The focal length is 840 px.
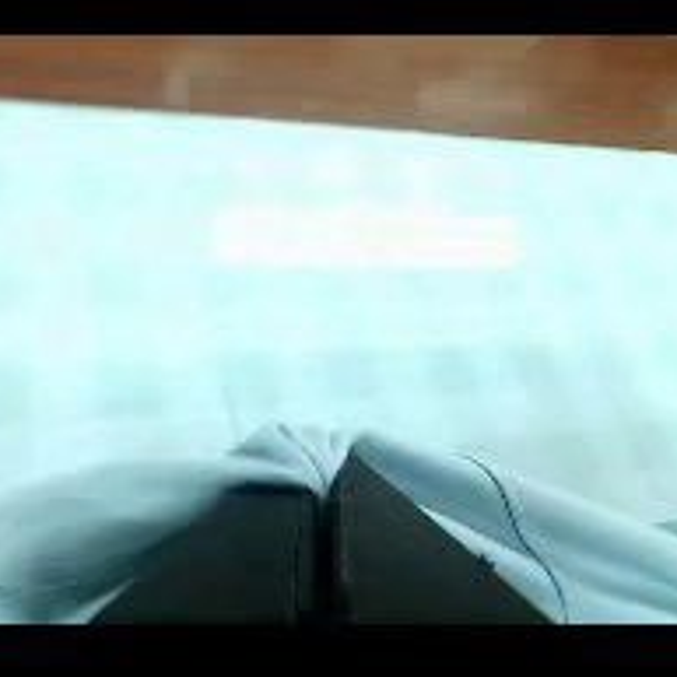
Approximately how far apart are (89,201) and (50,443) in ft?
0.60

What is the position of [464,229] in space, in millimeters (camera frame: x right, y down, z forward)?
(103, -89, 688)

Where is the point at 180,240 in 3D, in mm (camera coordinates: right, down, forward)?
(-109, -68, 580)

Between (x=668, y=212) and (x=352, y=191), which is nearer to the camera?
(x=352, y=191)

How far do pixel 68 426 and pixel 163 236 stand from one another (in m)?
0.16

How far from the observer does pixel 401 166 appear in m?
0.70

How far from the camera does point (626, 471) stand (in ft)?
2.03

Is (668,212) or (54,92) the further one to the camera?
(668,212)

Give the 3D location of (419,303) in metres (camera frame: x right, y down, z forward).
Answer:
(0.060, -0.026, 0.625)

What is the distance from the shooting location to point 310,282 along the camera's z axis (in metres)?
0.60

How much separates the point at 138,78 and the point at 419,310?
275 mm

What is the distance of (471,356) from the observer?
2.024ft

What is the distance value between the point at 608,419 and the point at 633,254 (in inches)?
7.40

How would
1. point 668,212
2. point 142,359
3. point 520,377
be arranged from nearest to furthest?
1. point 142,359
2. point 520,377
3. point 668,212

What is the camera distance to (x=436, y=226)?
0.68 m

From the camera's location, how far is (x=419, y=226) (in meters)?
0.67

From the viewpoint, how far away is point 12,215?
21.28 inches

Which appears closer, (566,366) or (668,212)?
(566,366)

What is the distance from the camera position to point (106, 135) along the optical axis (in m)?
0.60

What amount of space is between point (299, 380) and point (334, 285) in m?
0.09

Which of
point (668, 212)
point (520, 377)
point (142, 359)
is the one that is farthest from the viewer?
point (668, 212)

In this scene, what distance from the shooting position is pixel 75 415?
0.48 metres

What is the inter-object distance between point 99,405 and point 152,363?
45mm
